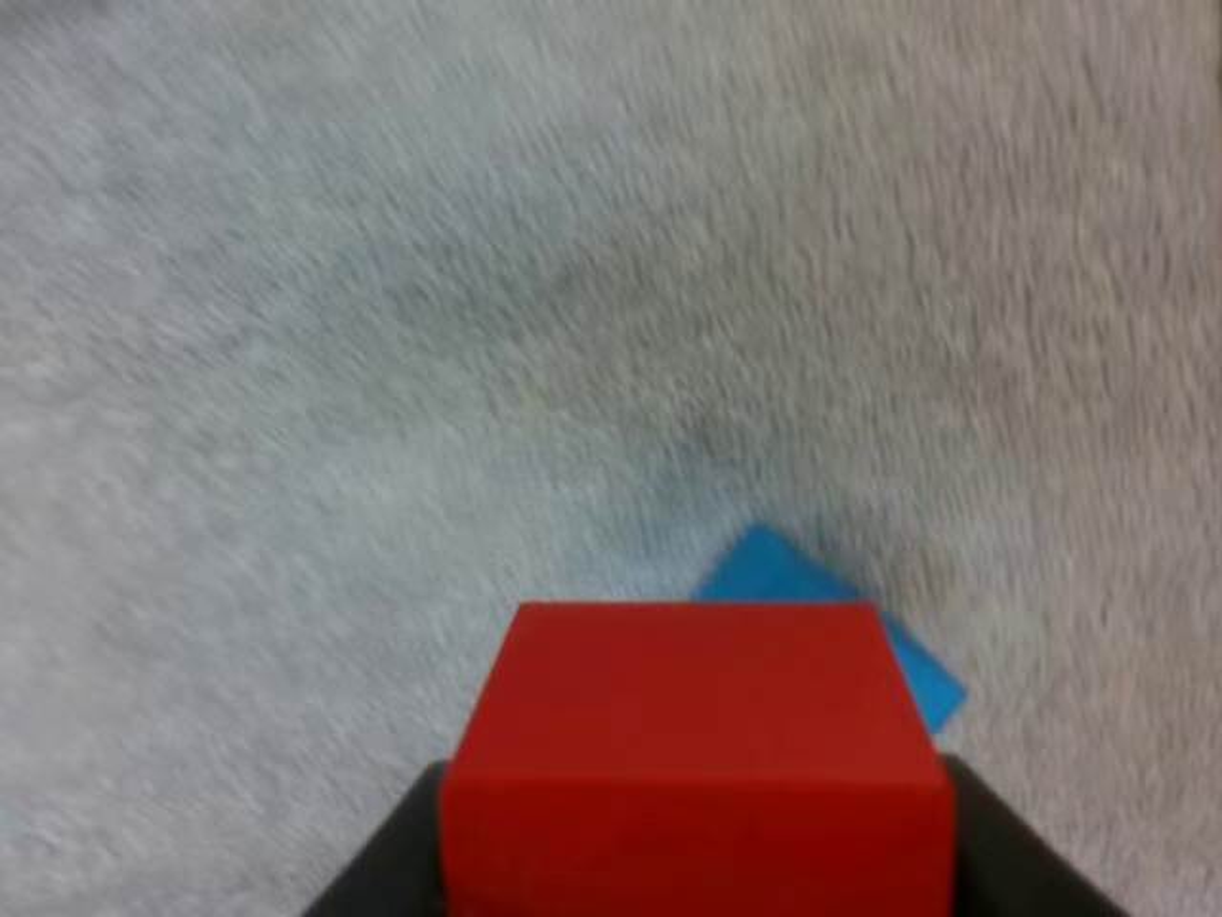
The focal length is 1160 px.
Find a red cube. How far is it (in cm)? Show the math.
Position in the image: (663, 759)
Edges: (453, 760), (938, 760)
Size in pixels = 938 − 453 = 485 px
Physical size ≈ 3.7 cm
Depth = focal length × physical size ÷ size in pixels = 1160 × 3.7 ÷ 485 = 8.8 cm
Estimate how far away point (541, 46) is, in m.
0.207
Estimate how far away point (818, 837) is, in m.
0.086
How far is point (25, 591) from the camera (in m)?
0.232
